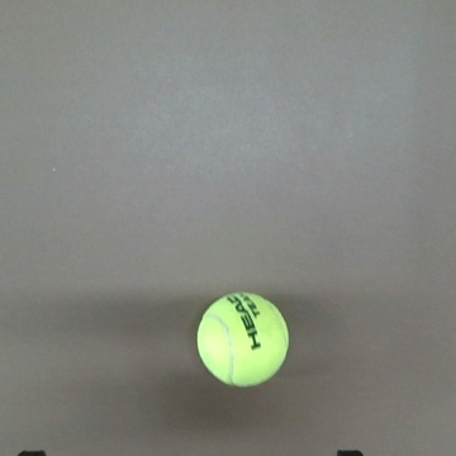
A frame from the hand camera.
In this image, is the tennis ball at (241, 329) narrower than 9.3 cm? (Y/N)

Y

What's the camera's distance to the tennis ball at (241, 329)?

0.328 m

